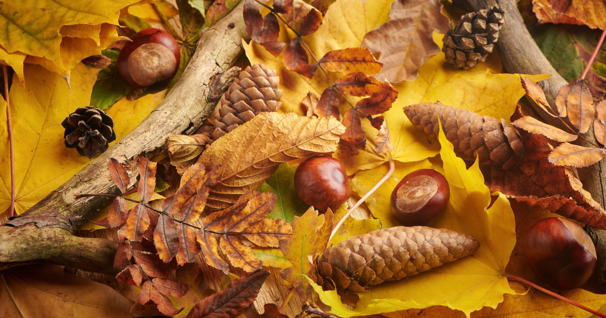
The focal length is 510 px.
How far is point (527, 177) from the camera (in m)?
0.331
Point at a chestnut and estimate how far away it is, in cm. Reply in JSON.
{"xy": [560, 252], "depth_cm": 29.2}
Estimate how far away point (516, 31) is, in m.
0.390
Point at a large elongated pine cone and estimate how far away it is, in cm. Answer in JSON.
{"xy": [389, 255], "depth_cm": 28.7}
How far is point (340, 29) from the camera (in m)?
0.382
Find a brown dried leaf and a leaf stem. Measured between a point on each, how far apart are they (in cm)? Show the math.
Brown dried leaf: pixel (264, 151), depth ~ 31.3 cm
Leaf stem: pixel (10, 141), depth ~ 31.2 cm
Difference across the image ~ 15.6 cm
Depth difference = 31.3 - 31.2 = 0.1 cm
Total distance = sqrt(difference across the image**2 + depth difference**2) = sqrt(15.6**2 + 0.1**2) = 15.6 cm
